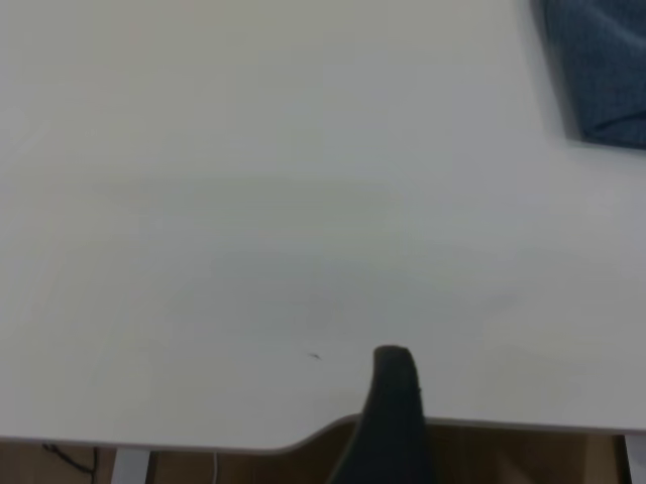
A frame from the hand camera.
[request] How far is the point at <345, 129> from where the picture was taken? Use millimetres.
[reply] 498 mm or so.
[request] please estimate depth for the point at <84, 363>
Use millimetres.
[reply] Maybe 377 mm.
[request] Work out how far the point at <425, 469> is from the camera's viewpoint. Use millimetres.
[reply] The depth is 85 mm.
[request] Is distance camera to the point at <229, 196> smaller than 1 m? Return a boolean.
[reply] True
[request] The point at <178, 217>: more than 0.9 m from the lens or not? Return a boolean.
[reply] False
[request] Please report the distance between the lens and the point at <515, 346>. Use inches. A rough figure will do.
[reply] About 16 in from the camera.
